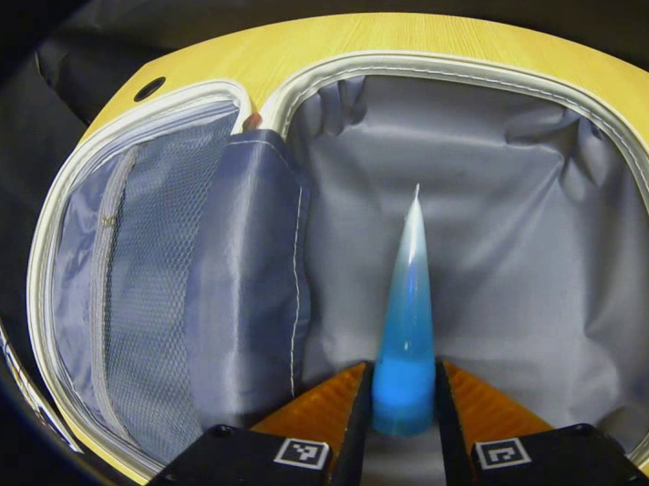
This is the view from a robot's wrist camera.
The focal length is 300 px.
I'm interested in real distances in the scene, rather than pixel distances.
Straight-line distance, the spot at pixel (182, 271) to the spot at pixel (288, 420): 0.084 meters.
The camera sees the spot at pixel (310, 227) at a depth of 0.151 meters.
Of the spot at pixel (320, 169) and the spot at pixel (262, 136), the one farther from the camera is the spot at pixel (320, 169).
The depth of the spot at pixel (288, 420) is 0.084 meters.
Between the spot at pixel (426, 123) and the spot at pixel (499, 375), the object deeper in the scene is the spot at pixel (426, 123).
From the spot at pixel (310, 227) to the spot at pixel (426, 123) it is 0.105 meters.
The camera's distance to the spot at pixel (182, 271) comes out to 0.124 meters.
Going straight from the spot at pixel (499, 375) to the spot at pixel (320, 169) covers 0.161 meters.
